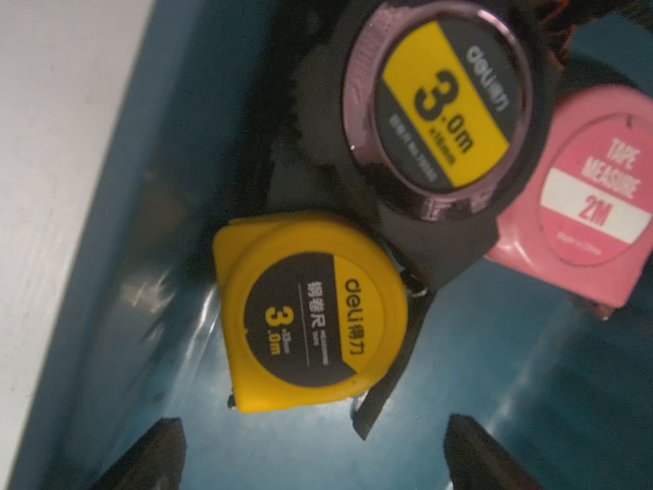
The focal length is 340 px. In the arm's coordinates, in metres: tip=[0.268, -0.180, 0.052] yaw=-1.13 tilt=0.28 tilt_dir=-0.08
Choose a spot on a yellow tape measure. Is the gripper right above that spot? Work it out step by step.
Yellow tape measure: pixel (309, 313)
Going straight down, the gripper lands at: (278, 344)
Error right in the image ≈ 0.004 m
Error up in the image ≈ 0.034 m
Image right, in the arm's axes = (cos(yaw), sin(yaw)) = (cos(-1.13), sin(-1.13)) = (0.427, -0.904)
Image up, in the arm's axes = (-sin(yaw), cos(yaw)) = (0.904, 0.427)
Move = error right × image right + error up × image up = 0.004 × (0.427, -0.904) + 0.034 × (0.904, 0.427) = (0.032, 0.011) m
Goal = tip + move = (0.268, -0.180) + (0.032, 0.011) = (0.300, -0.169) m
Length of the move = √(0.032² + 0.011²) = 0.034 m
Lined up (within 0.02 m)? 0.034 ≥ 0.02, so no
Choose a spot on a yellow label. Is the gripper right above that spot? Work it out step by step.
Yellow label: pixel (440, 109)
Going straight down, the gripper lands at: (278, 344)
Error right in the image ≈ 0.031 m
Error up in the image ≈ 0.078 m
Image right, in the arm's axes = (cos(yaw), sin(yaw)) = (cos(-1.13), sin(-1.13)) = (0.427, -0.904)
Image up, in the arm's axes = (-sin(yaw), cos(yaw)) = (0.904, 0.427)
Move = error right × image right + error up × image up = 0.031 × (0.427, -0.904) + 0.078 × (0.904, 0.427) = (0.084, 0.005) m
Goal = tip + move = (0.268, -0.180) + (0.084, 0.005) = (0.352, -0.175) m
Length of the move = √(0.084² + 0.005²) = 0.084 m
Lined up (within 0.02 m)? 0.084 ≥ 0.02, so no
